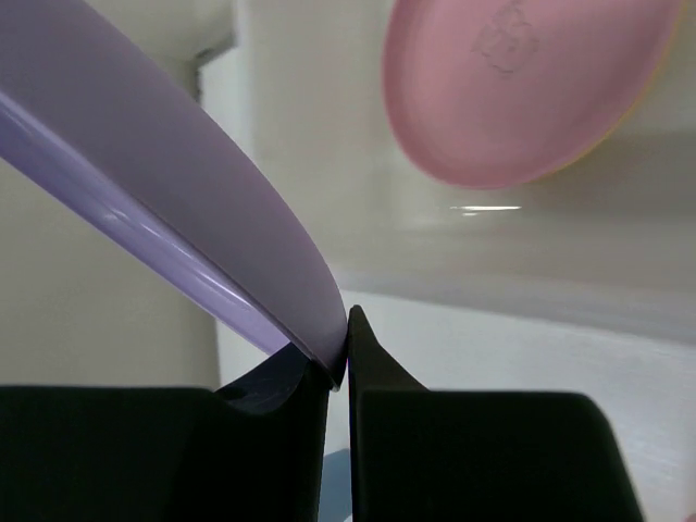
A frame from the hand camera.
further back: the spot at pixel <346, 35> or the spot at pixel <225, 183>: the spot at pixel <346, 35>
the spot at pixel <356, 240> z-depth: 0.374 m
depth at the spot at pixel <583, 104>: 0.256 m
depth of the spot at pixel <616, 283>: 0.271 m
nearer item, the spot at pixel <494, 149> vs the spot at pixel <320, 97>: the spot at pixel <494, 149>
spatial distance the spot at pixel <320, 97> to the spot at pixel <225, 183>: 0.307 m
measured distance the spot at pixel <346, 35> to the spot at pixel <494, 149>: 0.175 m
